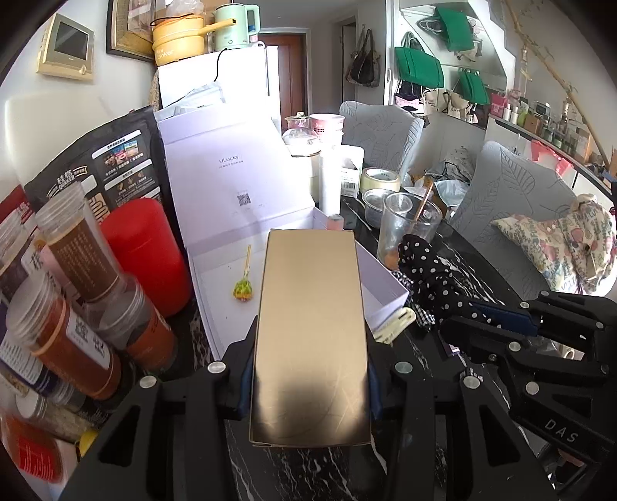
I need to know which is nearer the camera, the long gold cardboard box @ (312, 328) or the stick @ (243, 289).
The long gold cardboard box
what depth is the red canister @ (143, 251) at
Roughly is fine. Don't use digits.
Twenty-two centimetres
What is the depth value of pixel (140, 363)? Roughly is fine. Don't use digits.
Nineteen centimetres
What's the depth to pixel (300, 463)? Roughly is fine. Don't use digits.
Seventeen centimetres
